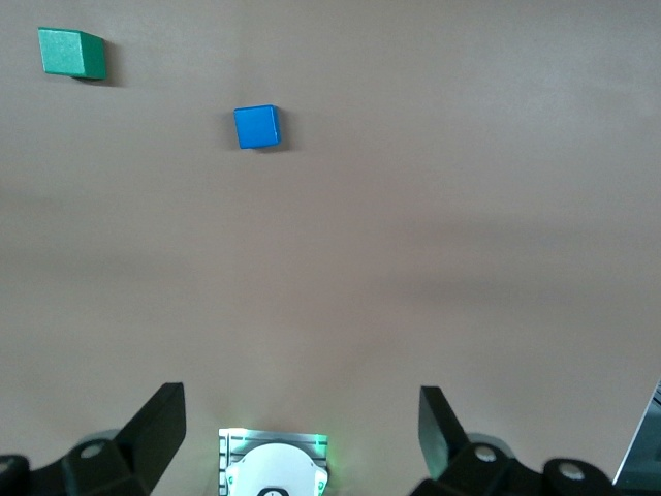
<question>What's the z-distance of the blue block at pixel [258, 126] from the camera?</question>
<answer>Around 50.5 centimetres.</answer>
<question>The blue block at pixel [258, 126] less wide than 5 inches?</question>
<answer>yep</answer>
